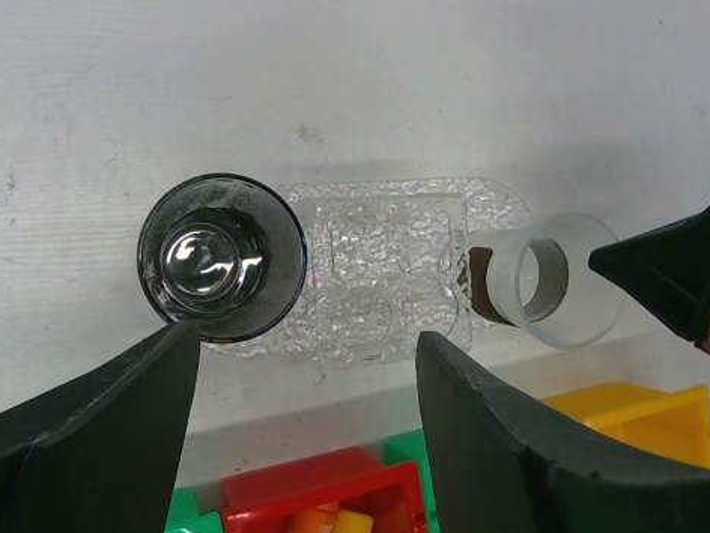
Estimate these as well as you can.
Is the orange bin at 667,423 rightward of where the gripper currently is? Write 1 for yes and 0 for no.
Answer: 1
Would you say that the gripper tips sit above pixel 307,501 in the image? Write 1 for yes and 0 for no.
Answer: 1
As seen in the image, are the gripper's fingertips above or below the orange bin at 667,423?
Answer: above
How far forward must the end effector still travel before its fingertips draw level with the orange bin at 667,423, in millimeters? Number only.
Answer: 122
